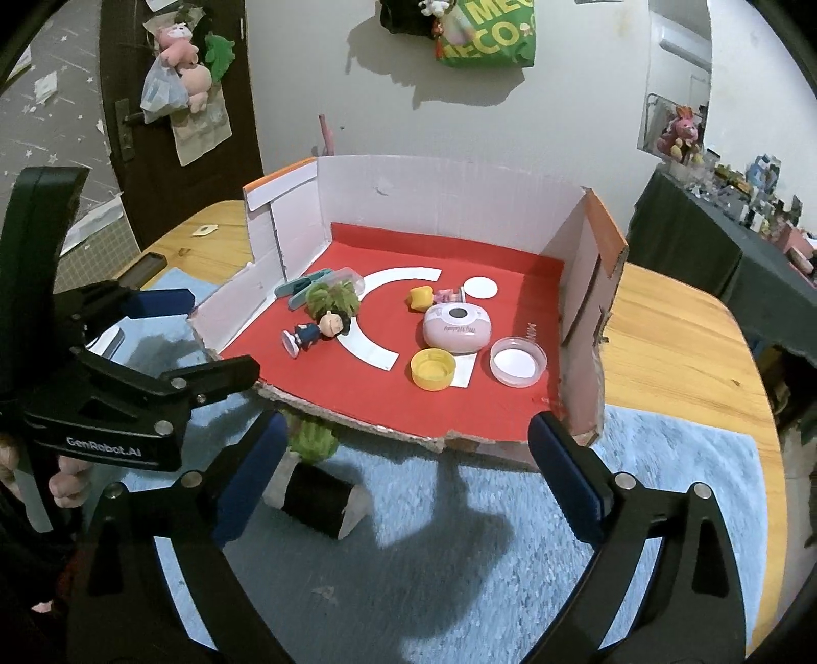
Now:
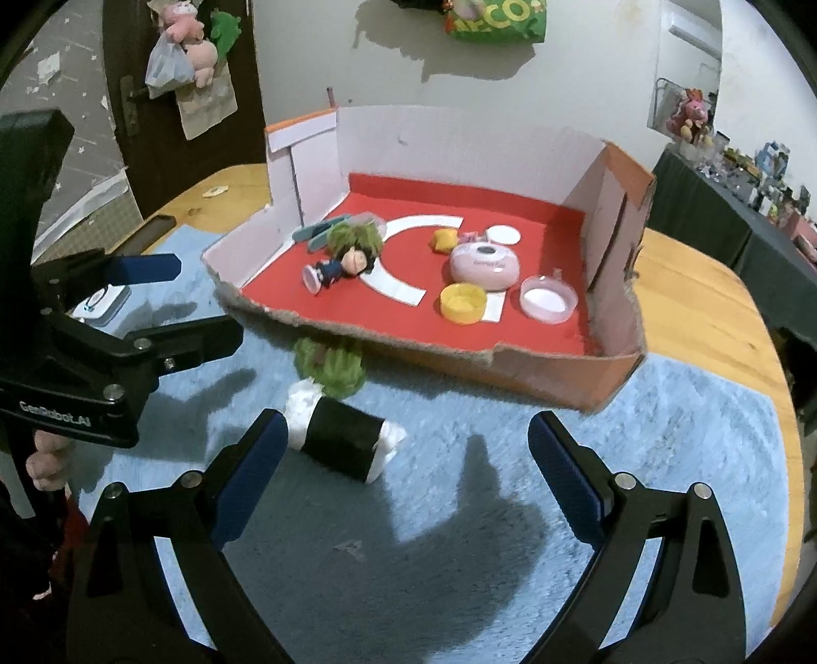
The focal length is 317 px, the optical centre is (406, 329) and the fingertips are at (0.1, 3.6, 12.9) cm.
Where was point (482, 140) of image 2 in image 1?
[460, 191]
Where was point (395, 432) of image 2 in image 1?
[362, 498]
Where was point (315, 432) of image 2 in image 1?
[293, 494]
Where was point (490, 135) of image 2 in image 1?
[468, 185]
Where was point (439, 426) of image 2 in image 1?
[405, 490]
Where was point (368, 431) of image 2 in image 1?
[338, 497]
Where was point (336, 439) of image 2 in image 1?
[311, 500]
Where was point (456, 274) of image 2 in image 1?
[428, 338]
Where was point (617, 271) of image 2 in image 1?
[588, 334]
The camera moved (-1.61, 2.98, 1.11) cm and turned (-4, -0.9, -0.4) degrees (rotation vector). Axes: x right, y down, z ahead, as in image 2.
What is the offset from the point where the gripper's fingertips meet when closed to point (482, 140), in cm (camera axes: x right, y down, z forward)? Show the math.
In image 1: (460, 191)
Lens distortion: too large to triangulate
Depth ≈ 26.1 cm
Right of the camera ≈ 7.3 cm
Down from the camera ≈ -18.2 cm
From the fingertips = (right, down, depth) - fingertips = (7.3, -18.2, 26.1) - (0.1, 3.6, 12.9) = (7.2, -21.8, 13.2) cm
If I closed now, would that point be between the fingertips? no
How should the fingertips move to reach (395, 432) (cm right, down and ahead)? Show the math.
In image 1: (362, 498)
Lens distortion: too large to triangulate
Depth ≈ 14.0 cm
Right of the camera ≈ -0.5 cm
Down from the camera ≈ 4.7 cm
From the fingertips = (right, down, depth) - fingertips = (-0.5, 4.7, 14.0) - (0.1, 3.6, 12.9) = (-0.6, 1.1, 1.1) cm
If I closed now, would that point be between the fingertips? maybe
